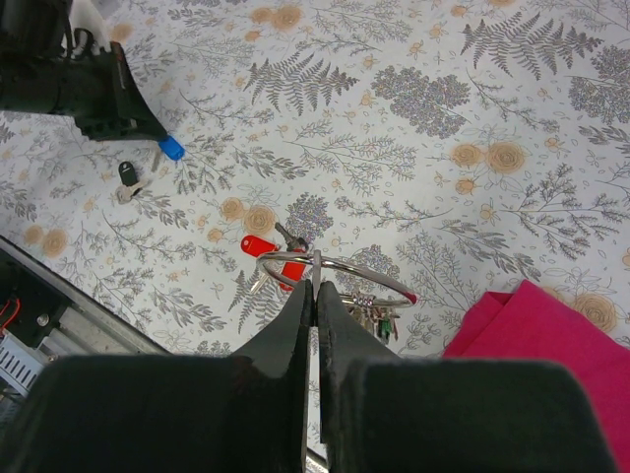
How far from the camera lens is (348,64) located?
0.506m

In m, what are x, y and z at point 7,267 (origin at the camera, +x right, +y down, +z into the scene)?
(-0.393, 0.034, 0.481)

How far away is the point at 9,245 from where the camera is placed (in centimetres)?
52.7

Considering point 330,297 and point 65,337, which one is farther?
point 65,337

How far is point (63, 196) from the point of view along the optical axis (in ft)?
1.756

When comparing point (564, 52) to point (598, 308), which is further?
point (564, 52)

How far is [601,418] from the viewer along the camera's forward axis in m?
0.321

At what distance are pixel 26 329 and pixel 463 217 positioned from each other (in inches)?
21.09

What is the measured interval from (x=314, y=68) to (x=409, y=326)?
0.355 metres

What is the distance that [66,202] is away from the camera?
0.531 meters

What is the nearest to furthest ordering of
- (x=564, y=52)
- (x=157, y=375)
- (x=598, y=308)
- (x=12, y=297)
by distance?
(x=157, y=375) < (x=598, y=308) < (x=564, y=52) < (x=12, y=297)

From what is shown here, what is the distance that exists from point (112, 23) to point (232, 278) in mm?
501

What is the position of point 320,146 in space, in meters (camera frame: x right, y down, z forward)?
(0.002, -0.117, 0.477)

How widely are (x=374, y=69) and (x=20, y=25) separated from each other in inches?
14.50

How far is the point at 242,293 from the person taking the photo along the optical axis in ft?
1.441

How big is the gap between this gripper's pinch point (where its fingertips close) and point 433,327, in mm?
274

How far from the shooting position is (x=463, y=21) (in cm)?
49.2

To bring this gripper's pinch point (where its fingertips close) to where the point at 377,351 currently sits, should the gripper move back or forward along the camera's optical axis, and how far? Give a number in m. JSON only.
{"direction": "back", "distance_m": 0.067}

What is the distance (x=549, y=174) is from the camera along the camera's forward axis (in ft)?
1.344

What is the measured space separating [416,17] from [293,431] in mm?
570

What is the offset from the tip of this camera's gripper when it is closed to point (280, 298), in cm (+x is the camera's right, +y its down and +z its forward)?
(-4.2, 4.5, 27.9)

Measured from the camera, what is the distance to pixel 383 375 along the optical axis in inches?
1.31

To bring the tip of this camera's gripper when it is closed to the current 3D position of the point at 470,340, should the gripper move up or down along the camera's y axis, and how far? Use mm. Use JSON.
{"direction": "down", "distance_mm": 76}

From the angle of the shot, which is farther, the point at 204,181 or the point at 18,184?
the point at 18,184

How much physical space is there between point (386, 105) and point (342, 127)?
6.1 cm

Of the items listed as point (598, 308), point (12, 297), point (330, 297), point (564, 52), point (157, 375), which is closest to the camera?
point (157, 375)

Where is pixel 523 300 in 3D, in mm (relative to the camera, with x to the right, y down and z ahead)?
(190, 55, 355)
